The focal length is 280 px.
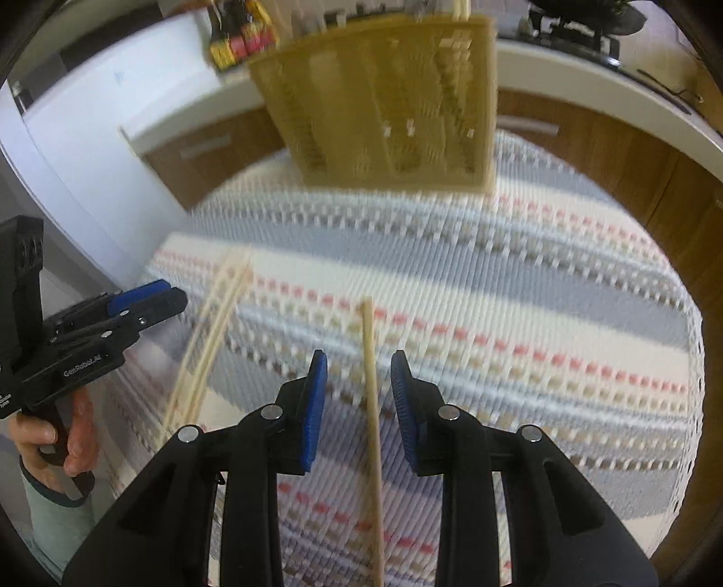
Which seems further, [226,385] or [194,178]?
[194,178]

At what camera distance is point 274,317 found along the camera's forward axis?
7.72 inches

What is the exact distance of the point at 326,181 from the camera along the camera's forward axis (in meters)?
0.25

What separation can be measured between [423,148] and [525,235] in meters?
0.10

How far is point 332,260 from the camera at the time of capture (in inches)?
8.23

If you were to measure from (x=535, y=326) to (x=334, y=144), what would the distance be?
0.664 ft

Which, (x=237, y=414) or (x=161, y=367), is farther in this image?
(x=161, y=367)

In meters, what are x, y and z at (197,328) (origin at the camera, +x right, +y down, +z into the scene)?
(-0.141, 0.030, 0.210)

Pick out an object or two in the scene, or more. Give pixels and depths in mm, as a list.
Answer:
- woven tablecloth [519,289]: 161 mm
- chopsticks [212,334]: 202 mm
- slatted utensil holder [388,99]: 156 mm

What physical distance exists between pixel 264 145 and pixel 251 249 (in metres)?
0.25

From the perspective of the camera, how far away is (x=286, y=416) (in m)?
0.08

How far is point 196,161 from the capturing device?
434 mm

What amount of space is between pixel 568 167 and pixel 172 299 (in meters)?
0.37

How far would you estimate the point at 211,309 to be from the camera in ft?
0.71

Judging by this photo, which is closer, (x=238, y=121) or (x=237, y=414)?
(x=237, y=414)

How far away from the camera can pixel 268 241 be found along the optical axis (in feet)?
0.79

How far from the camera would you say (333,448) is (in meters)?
0.14

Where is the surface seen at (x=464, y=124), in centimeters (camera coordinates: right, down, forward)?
(7.2, -11.8, 15.9)
